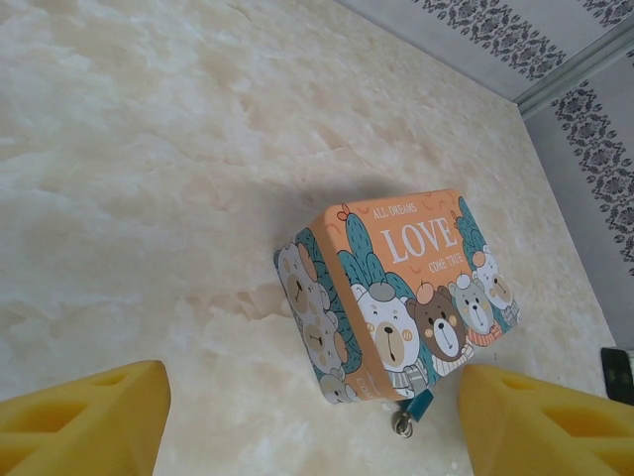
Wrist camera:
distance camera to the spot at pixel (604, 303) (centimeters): 64.9
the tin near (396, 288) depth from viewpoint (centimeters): 25.8
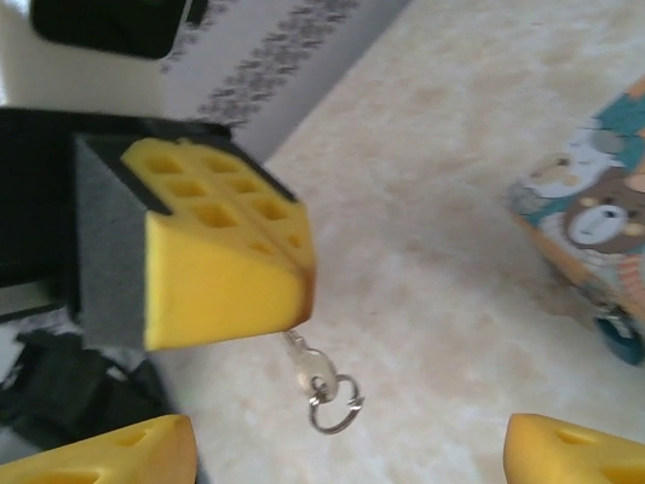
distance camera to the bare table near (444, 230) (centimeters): 40.3
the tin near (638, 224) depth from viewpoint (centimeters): 22.0
